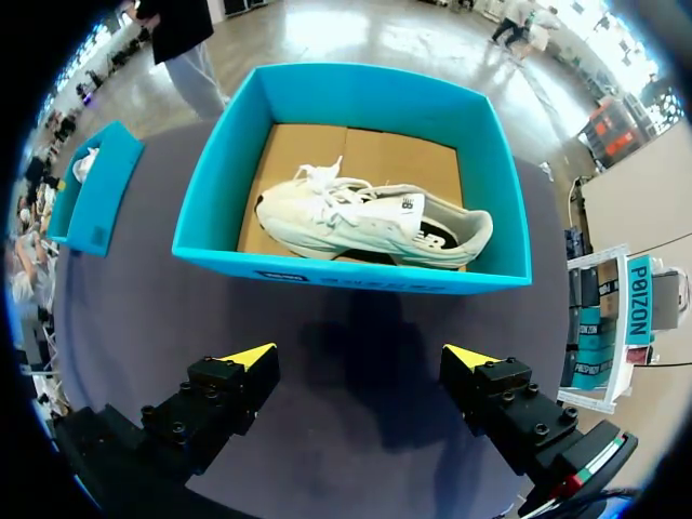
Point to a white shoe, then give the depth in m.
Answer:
(368, 222), 0.218 m

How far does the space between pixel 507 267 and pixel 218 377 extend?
287 mm

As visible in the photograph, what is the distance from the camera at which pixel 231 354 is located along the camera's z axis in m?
0.281

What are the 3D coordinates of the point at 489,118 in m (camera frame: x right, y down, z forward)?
(0.193, -0.222, 0.250)

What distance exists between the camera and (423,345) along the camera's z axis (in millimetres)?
310

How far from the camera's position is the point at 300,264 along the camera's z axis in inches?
6.86

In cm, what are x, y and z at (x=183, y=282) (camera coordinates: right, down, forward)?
(-29.3, 2.8, 29.0)

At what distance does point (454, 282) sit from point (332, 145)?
299 millimetres

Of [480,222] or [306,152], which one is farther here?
[306,152]

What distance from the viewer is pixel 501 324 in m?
0.327

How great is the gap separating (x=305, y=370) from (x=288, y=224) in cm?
19.8

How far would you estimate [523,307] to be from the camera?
0.337 m

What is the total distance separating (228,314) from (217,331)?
0.114 feet

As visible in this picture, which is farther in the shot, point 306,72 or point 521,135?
point 521,135

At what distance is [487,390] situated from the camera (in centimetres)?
6.5

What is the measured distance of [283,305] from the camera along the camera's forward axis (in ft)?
0.991

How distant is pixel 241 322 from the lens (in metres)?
0.291

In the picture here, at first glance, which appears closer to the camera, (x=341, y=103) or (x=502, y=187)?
(x=502, y=187)
